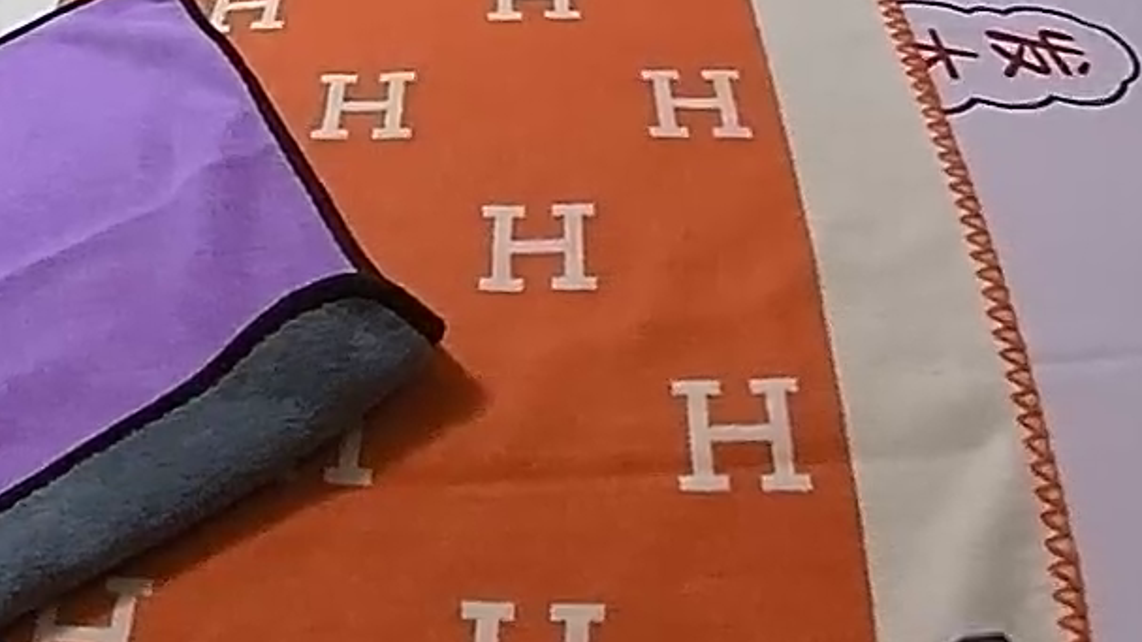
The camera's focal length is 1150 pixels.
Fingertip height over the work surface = 0.212 m
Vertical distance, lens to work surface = 0.334 m
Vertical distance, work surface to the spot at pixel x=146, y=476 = 0.018 m
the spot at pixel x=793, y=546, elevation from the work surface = 0.000 m
